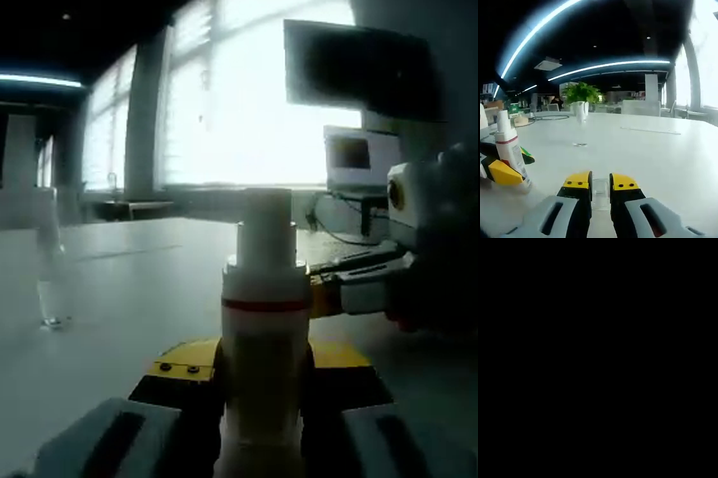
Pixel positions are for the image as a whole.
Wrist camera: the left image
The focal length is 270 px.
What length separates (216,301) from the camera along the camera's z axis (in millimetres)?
281

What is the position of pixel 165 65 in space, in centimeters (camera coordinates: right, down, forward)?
(-77.7, -174.4, 228.1)

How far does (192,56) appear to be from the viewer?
204.8cm

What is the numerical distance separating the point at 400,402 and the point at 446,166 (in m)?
0.15

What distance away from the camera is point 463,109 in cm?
69.8

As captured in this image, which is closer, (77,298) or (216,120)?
(77,298)

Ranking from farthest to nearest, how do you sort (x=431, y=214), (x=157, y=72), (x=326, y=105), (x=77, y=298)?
(x=157, y=72) > (x=326, y=105) > (x=77, y=298) > (x=431, y=214)

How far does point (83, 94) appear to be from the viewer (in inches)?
140.60

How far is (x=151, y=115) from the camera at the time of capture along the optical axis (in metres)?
2.37

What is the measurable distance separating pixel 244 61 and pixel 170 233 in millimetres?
1573

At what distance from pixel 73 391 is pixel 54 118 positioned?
585.9 centimetres

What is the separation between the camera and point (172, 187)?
2.22 metres

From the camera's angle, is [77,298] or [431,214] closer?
[431,214]

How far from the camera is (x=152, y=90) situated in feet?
7.79

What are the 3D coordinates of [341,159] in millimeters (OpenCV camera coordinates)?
(370, -287, 898)

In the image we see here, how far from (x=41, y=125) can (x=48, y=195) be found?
5.70 m

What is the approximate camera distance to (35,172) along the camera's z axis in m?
3.94
